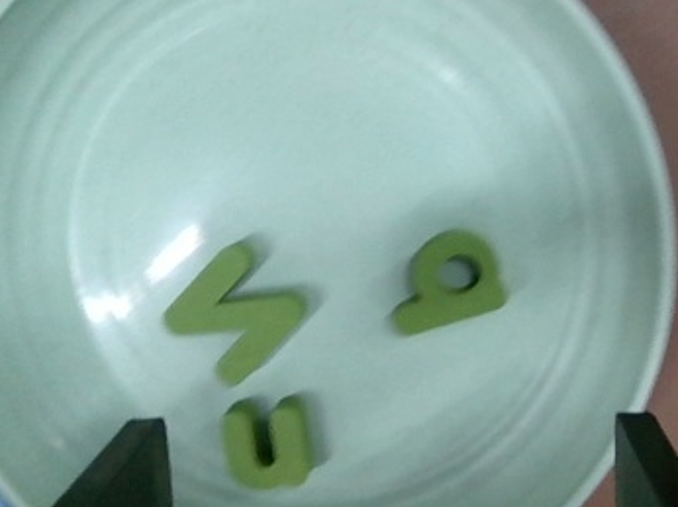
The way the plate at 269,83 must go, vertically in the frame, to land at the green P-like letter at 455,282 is down.
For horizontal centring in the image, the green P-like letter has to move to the left.
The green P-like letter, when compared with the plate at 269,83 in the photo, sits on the right.
